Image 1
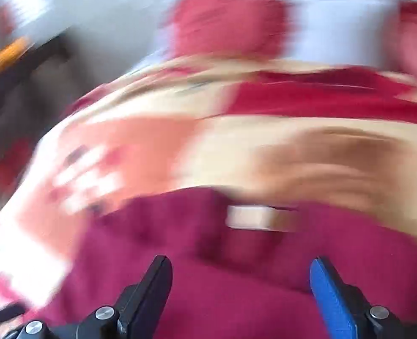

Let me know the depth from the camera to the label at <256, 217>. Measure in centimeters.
It's about 22.0cm away.
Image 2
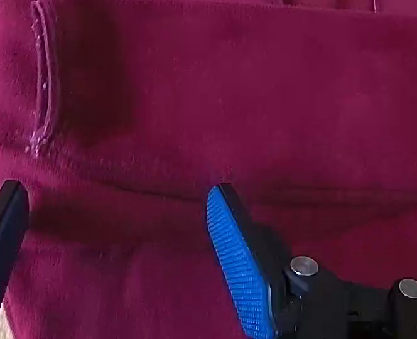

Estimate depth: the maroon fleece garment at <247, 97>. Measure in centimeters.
Somewhere near 17.8cm.
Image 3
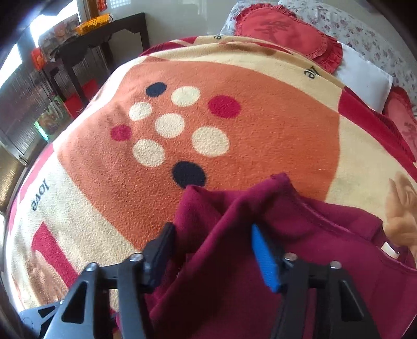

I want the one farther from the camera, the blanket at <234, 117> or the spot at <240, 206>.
The farther one is the blanket at <234, 117>.
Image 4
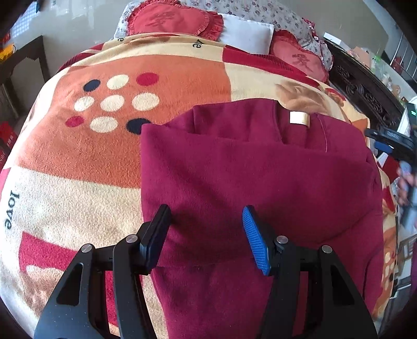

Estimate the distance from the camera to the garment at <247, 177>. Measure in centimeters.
It's about 15.5cm away.
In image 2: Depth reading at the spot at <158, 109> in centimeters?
The camera is 16.0cm from the spot at <158, 109>.
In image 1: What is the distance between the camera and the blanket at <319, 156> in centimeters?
Approximately 23.9cm.
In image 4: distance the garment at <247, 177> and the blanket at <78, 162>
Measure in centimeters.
Just about 19.3cm.
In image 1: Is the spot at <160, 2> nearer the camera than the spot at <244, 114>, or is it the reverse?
The spot at <244, 114> is the nearer one.
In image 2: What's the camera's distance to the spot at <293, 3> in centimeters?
Approximately 22.1cm.
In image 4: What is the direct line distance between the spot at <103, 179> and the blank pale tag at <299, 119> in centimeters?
Somewhere around 26.6cm.
